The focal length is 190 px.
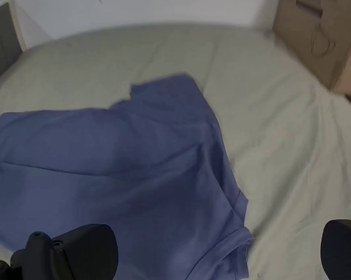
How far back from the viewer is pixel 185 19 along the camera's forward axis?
2.730 ft

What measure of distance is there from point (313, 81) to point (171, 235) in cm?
58.5

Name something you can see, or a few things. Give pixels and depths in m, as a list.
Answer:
- shirt (105, 175): 0.294 m

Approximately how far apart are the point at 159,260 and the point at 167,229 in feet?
0.142

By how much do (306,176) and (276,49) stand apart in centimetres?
58.2

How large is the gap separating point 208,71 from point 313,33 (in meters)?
0.437

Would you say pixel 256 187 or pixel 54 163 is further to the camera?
pixel 54 163

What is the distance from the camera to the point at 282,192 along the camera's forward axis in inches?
9.80

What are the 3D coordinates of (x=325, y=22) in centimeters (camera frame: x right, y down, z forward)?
(46.8, -39.7, 39.5)

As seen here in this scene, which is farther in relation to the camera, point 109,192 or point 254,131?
point 254,131

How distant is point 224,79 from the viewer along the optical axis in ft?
1.484

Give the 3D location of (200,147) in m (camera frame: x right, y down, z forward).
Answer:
(0.041, 0.013, 0.316)

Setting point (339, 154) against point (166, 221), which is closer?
point (166, 221)

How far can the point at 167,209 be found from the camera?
0.825 ft

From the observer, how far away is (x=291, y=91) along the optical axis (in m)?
0.418

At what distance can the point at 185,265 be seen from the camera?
20.2 cm

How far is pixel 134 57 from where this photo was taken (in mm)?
562

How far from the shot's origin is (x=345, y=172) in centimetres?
25.2
